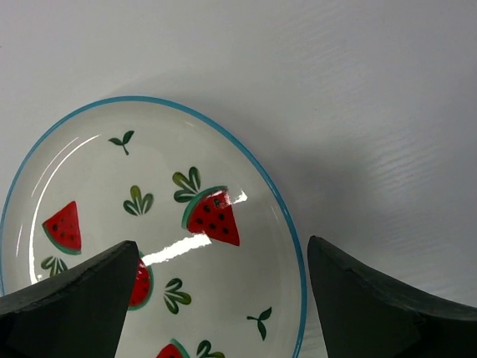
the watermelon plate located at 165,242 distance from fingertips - 5.6 centimetres
